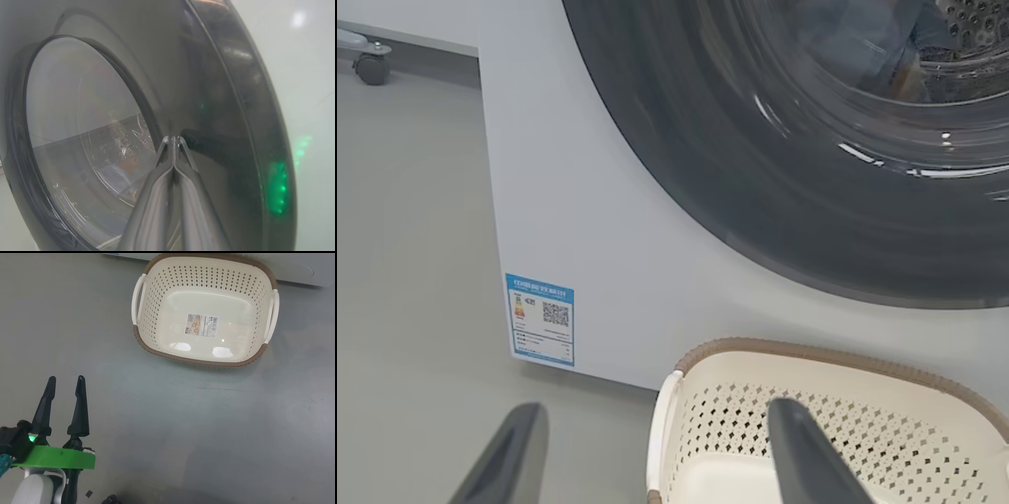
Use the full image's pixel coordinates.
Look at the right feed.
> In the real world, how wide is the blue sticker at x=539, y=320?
Around 6.1 cm across.
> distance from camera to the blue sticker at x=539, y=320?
Around 53.3 cm.
